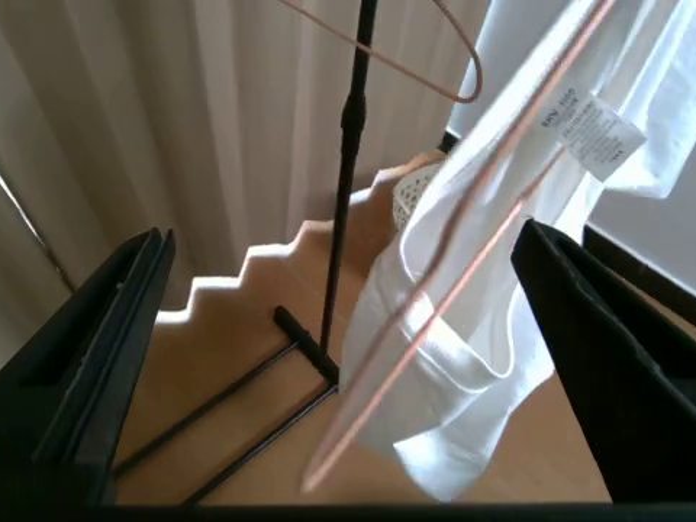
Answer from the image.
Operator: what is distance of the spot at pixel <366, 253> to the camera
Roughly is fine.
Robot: About 152 centimetres
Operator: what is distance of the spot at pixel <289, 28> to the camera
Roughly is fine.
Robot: About 88 centimetres
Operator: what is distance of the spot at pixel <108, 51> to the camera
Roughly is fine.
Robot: About 67 centimetres
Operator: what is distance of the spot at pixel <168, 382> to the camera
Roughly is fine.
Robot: About 119 centimetres
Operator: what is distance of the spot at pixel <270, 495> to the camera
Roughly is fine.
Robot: About 107 centimetres
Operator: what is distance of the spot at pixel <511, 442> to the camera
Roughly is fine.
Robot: About 120 centimetres
